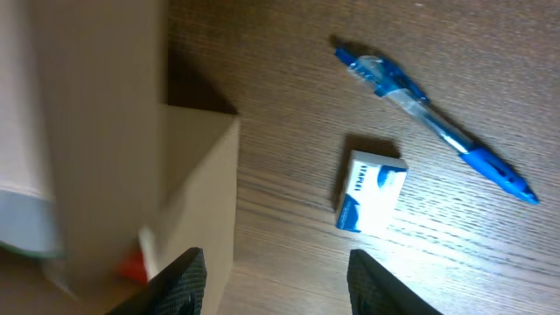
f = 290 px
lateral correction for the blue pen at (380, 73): right
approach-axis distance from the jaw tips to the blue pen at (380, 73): 0.08m
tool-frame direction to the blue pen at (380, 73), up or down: up
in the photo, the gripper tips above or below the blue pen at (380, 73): below
